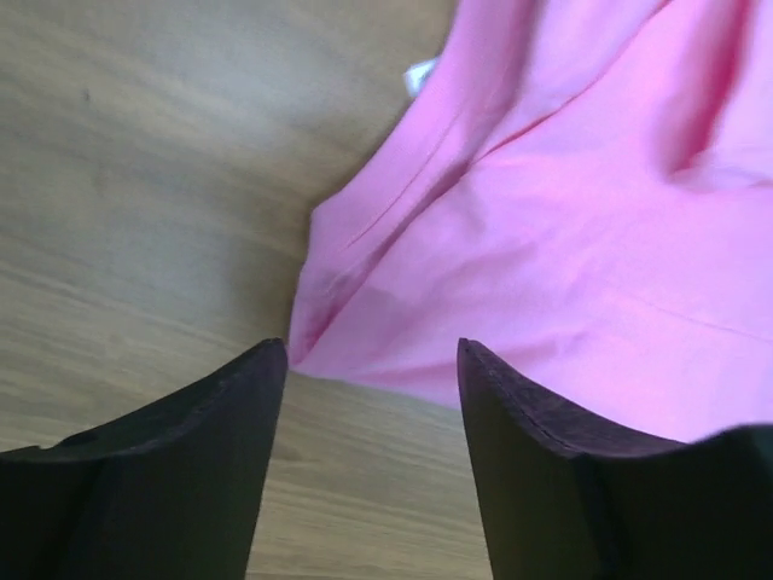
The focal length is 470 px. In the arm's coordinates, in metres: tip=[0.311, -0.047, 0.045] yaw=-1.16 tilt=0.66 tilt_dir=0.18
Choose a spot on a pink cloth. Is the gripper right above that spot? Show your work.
Pink cloth: pixel (562, 210)
Going straight down, the gripper lands at: (358, 317)
Offset right in the picture ~ 0.079 m
Offset up in the picture ~ 0.040 m
Picture right, in the arm's axes = (cos(yaw), sin(yaw)) = (cos(-1.16), sin(-1.16)) = (0.399, -0.917)
Picture up, in the arm's axes = (-sin(yaw), cos(yaw)) = (0.917, 0.399)
Move = offset right * picture right + offset up * picture up = 0.079 * (0.399, -0.917) + 0.040 * (0.917, 0.399) = (0.068, -0.056) m
New position = tip + move = (0.311, -0.047) + (0.068, -0.056) = (0.379, -0.103) m
Length of the move = sqrt(0.068**2 + (-0.056)**2) = 0.088 m
Lined up (within 0.02 m)? 0.088 >= 0.02, so no
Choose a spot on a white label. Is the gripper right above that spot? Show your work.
White label: pixel (417, 75)
Going straight down, the gripper lands at: (358, 317)
Offset right in the picture ~ 0.022 m
Offset up in the picture ~ 0.086 m
Picture right, in the arm's axes = (cos(yaw), sin(yaw)) = (cos(-1.16), sin(-1.16)) = (0.399, -0.917)
Picture up, in the arm's axes = (-sin(yaw), cos(yaw)) = (0.917, 0.399)
Move = offset right * picture right + offset up * picture up = 0.022 * (0.399, -0.917) + 0.086 * (0.917, 0.399) = (0.088, 0.014) m
New position = tip + move = (0.311, -0.047) + (0.088, 0.014) = (0.399, -0.033) m
Length of the move = sqrt(0.088**2 + 0.014**2) = 0.089 m
Lined up (within 0.02 m)? 0.089 >= 0.02, so no
